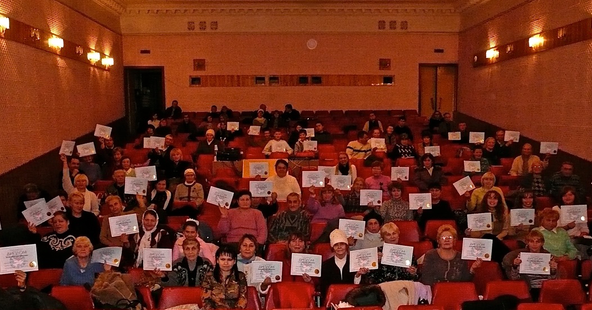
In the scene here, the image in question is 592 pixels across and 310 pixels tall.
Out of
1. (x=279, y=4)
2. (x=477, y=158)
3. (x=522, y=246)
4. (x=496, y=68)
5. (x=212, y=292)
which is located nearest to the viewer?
(x=212, y=292)

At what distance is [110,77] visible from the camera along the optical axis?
43.8 feet

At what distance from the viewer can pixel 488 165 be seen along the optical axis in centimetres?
898

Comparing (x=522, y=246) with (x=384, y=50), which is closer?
(x=522, y=246)

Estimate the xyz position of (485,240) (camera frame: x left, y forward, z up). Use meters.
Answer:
(-1.80, 4.84, -0.81)

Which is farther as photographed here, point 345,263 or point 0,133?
point 0,133

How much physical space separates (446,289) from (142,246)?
310 centimetres

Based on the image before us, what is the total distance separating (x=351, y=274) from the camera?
4.89 metres

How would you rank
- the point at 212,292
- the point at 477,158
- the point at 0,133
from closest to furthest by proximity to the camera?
the point at 212,292
the point at 0,133
the point at 477,158

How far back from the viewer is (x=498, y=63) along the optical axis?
12.1 metres

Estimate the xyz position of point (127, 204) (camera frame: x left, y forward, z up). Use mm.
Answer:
(2236, 6576, -657)

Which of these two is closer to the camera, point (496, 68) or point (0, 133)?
point (0, 133)

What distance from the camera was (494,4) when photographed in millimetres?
12416

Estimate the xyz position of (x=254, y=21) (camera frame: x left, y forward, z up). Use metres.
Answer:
(1.23, 14.84, 4.00)

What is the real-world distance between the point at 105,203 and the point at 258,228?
2567 mm

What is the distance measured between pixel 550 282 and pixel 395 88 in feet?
38.0

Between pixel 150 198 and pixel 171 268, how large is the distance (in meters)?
2.40

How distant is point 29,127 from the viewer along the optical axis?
26.4ft

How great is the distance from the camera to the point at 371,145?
9.92 meters

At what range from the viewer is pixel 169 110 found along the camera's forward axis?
1385cm

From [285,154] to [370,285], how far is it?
17.5 feet

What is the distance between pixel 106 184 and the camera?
8.11 m

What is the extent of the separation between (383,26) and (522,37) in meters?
5.06
